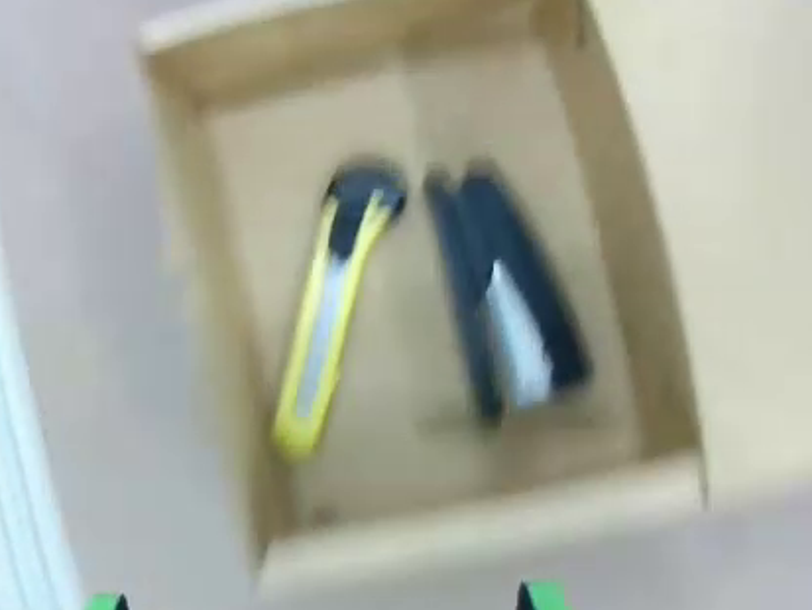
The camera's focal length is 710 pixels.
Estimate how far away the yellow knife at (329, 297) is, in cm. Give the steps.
Physical size ~ 14.5 cm
Edges: (277, 446), (378, 163)
Size in pixels = sqrt((378 - 277)**2 + (446 - 163)**2) = 300 px
Distance = focal length * physical size / size in pixels = 710 * 14.5 / 300 = 34.3 cm
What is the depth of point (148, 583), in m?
0.38
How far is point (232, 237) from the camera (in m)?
0.34
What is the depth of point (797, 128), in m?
0.22
